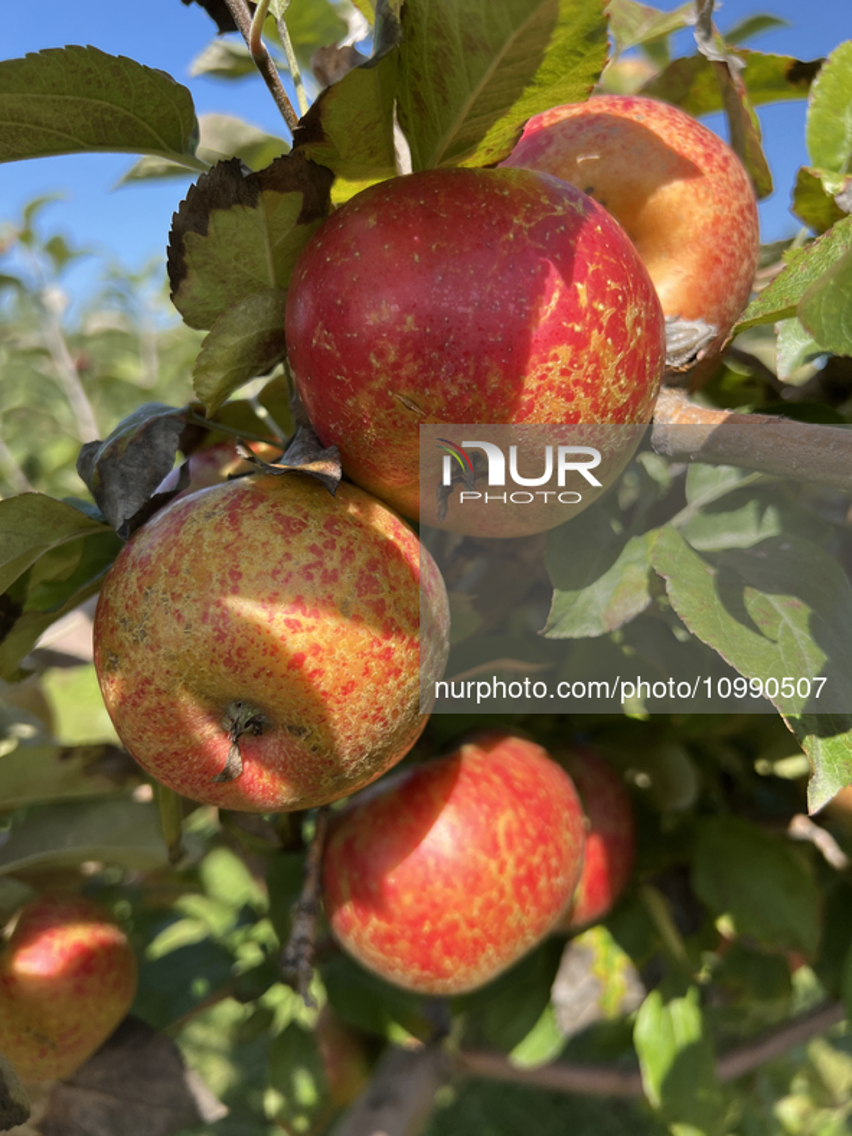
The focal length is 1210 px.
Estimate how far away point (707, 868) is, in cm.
36.6
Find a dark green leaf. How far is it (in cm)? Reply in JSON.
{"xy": [242, 234], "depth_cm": 23.7}
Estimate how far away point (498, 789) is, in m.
0.31
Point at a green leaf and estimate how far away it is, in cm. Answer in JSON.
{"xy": [754, 74], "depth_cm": 32.6}
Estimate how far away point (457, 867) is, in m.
0.30
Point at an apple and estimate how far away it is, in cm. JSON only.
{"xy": [467, 322], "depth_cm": 21.8}
